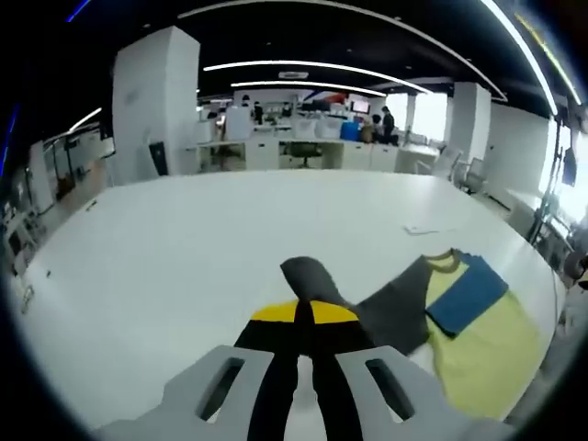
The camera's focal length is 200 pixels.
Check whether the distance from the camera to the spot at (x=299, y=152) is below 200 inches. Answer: yes
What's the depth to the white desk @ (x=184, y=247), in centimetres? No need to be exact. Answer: 42 centimetres
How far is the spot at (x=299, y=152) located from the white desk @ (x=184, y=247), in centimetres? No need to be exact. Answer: 292 centimetres
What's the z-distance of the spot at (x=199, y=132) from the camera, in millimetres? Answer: 1964 millimetres
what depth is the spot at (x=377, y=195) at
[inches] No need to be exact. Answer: 29 inches
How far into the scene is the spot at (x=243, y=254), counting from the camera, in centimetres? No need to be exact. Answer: 41 centimetres
